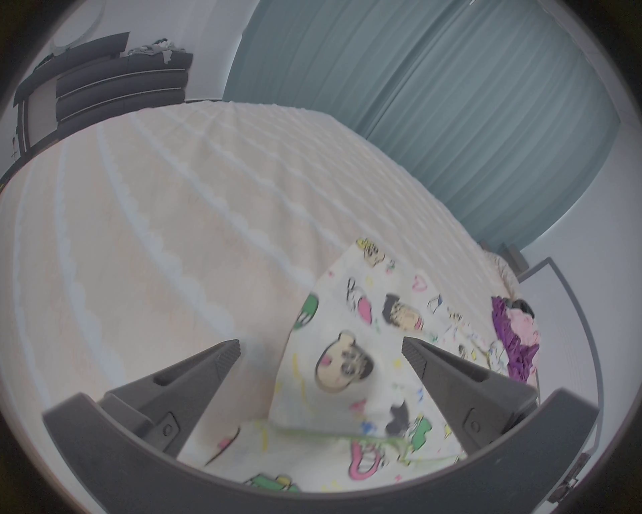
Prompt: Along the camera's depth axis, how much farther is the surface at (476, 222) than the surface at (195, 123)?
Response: 90.2cm

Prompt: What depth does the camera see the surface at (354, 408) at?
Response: 10.5cm

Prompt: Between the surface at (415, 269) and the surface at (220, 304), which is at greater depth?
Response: the surface at (415, 269)

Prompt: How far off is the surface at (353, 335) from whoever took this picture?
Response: 14.6cm

